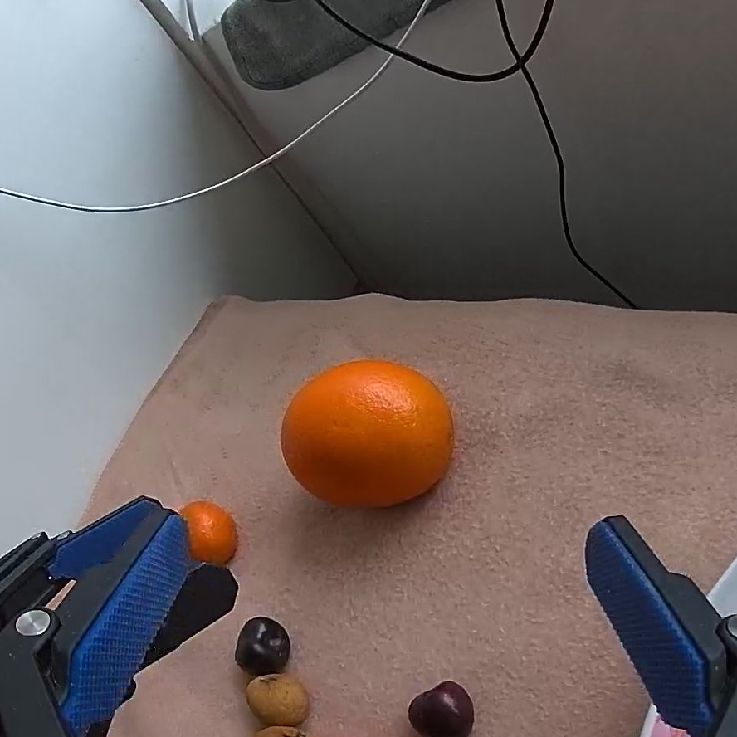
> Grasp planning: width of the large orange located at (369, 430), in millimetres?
Roughly 71 millimeters
